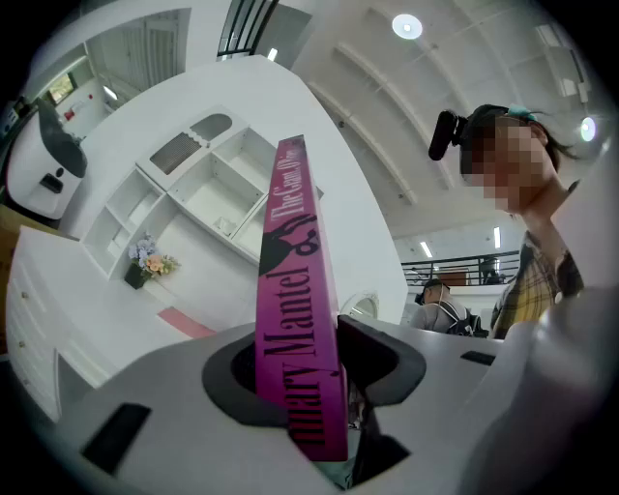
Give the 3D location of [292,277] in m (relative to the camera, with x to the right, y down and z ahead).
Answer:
(-0.010, 0.018, 0.080)

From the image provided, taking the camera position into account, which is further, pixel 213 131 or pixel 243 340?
pixel 213 131

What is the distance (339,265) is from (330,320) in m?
0.33

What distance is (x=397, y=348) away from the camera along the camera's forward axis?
0.05 m

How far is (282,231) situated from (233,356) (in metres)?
0.07

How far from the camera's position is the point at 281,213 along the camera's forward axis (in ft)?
0.34

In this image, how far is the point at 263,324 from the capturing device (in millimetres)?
69

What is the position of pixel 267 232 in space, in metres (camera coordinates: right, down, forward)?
(-0.030, -0.010, 0.097)

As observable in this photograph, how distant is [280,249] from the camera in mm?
90

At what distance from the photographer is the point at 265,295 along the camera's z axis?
77mm

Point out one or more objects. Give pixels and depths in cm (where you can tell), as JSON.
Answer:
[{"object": "shelf", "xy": [203, 189]}, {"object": "book", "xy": [296, 289], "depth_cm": 7.7}]

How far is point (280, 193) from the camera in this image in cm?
11.0

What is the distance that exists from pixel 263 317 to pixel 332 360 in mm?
40

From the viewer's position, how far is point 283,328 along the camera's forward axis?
0.07 m

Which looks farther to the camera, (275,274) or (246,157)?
(246,157)

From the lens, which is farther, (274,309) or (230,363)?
(274,309)

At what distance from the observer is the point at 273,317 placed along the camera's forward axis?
0.231 feet

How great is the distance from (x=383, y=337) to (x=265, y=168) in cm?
37.2
